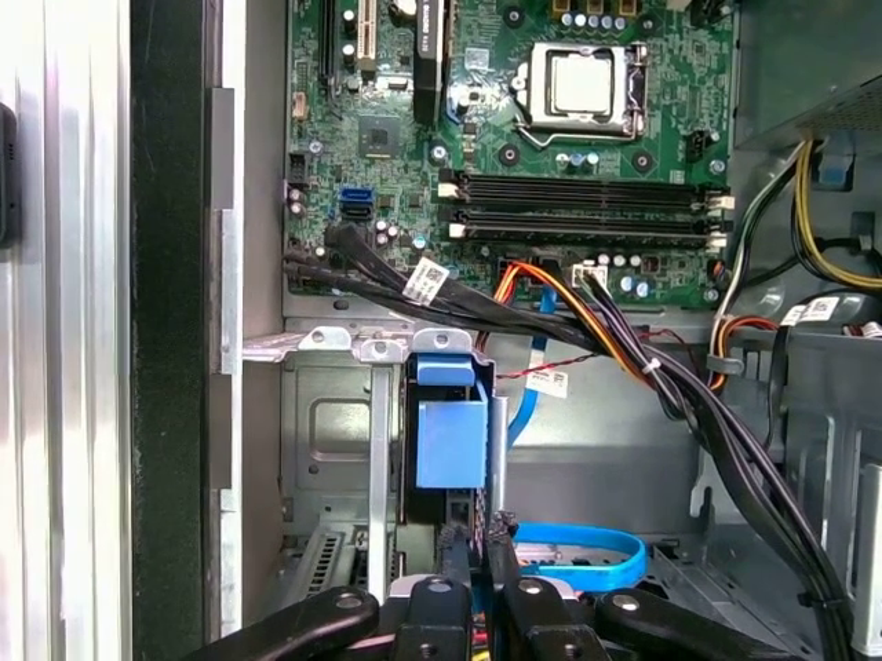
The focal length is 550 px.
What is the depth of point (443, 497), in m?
0.168
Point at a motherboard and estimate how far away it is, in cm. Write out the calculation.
Pixel: (485, 134)
Endpoints: (289, 147), (728, 154)
Apparent size = sqrt((728 - 289)**2 + (154 - 147)**2) = 439 px
True size ~ 24.4 cm
Depth = focal length * true size / apparent size = 550 * 24.4 / 439 = 30.6 cm
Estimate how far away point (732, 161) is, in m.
0.316
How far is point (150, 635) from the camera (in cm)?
14.4
